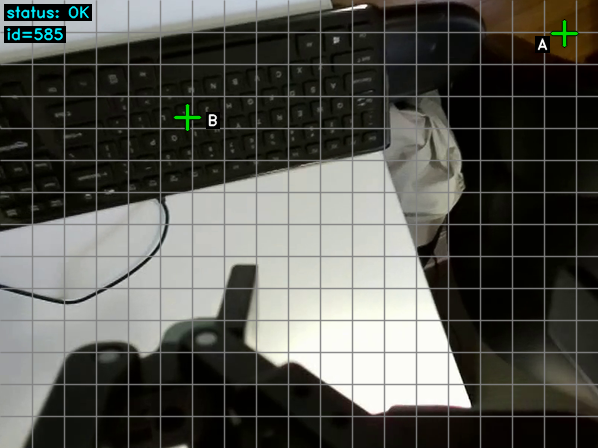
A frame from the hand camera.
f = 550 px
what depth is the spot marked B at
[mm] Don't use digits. Four hundred seventy-two millimetres
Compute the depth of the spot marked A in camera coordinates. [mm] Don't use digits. One thousand four hundred twenty-five millimetres
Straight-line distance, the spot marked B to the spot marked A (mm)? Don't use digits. One thousand three hundred millimetres
